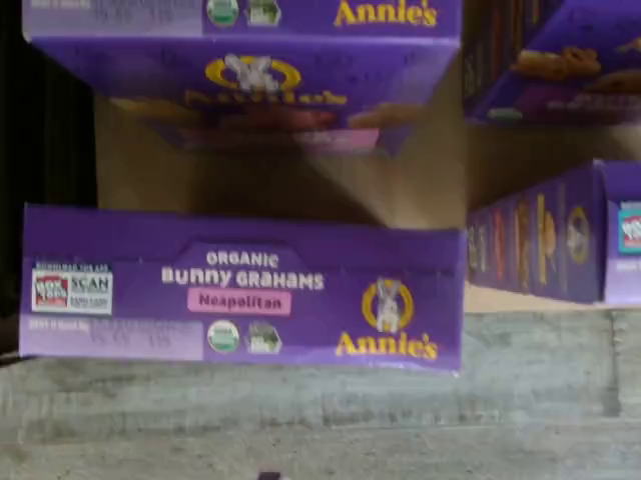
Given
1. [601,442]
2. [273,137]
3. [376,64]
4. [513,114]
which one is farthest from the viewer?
[601,442]

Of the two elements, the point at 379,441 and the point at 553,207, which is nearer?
the point at 553,207

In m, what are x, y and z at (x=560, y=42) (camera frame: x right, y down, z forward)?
(0.095, -0.086, 0.250)

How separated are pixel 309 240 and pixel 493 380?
0.310 meters

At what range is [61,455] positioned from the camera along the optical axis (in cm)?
46.0

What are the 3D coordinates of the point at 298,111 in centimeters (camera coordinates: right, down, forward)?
(-1.3, -6.2, 26.9)

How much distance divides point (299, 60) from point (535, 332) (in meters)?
0.320

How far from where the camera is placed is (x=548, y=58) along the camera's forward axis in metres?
0.268

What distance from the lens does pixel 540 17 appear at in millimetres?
241

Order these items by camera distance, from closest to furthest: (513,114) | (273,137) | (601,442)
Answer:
(273,137)
(513,114)
(601,442)

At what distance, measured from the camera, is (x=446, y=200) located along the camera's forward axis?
1.264 ft

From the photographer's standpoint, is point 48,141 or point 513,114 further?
point 513,114

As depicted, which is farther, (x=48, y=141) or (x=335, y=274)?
(x=48, y=141)

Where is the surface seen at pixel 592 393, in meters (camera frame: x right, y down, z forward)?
(0.193, 0.105, 0.447)

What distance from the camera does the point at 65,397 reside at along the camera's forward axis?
0.462 metres

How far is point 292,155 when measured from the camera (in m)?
0.374

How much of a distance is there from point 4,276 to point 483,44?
0.917ft

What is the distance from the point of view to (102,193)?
388 mm

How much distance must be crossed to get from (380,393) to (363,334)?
0.282 metres

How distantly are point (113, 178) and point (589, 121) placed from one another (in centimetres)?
29.7

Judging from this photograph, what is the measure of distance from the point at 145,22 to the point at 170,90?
0.180 ft

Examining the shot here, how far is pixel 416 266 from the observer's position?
0.185m

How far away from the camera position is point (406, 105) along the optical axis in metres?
0.259
